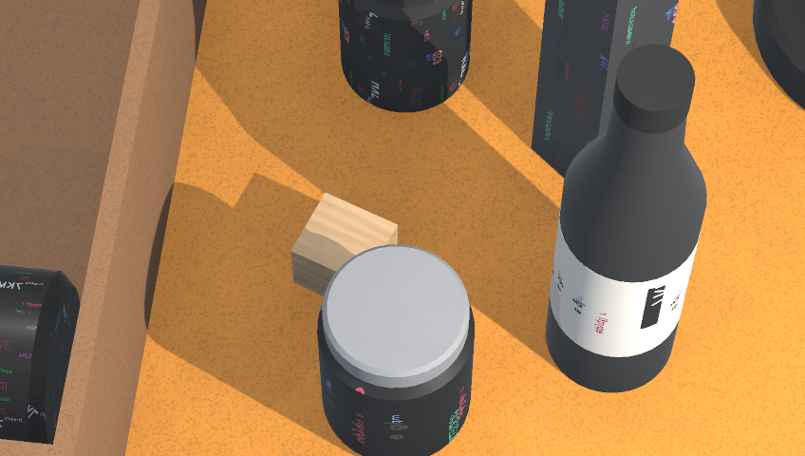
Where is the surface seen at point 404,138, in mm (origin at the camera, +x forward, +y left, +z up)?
(1162, -1, 44)

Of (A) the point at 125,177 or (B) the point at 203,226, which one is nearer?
(A) the point at 125,177

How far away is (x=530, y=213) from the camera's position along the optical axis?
3.750 ft

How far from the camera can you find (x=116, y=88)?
117.2cm

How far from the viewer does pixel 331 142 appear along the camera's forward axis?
1.161 metres

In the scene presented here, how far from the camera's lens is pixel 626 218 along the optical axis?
963 mm

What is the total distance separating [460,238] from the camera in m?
1.137

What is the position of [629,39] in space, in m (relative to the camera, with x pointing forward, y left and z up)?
(1.033, -0.099, 0.082)

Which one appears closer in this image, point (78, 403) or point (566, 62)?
point (78, 403)

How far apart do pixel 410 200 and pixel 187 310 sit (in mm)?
120

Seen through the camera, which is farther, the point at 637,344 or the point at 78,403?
the point at 637,344

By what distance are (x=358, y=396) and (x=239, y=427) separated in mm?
92

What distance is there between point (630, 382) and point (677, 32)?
19.8 cm

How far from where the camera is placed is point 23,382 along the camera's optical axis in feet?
3.327

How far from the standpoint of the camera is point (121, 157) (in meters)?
1.020

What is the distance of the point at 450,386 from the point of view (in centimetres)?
102.4

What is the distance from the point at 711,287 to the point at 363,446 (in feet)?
0.612

